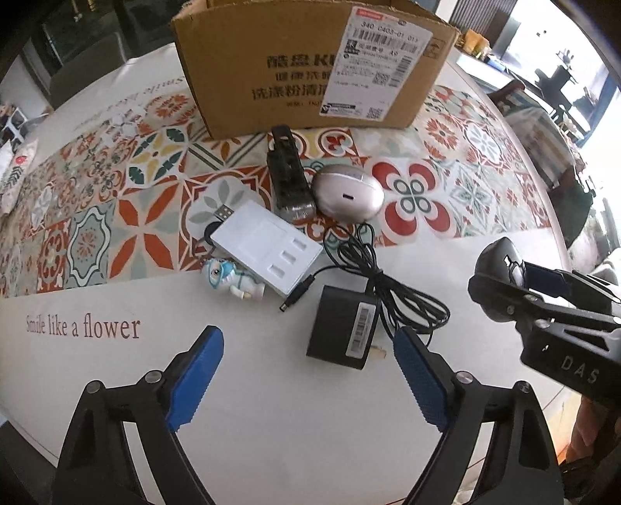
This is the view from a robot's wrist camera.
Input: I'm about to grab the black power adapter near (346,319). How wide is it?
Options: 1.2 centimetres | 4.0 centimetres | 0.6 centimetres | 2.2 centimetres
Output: 4.0 centimetres
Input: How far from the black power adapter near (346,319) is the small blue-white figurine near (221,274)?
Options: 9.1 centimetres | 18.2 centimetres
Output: 9.1 centimetres
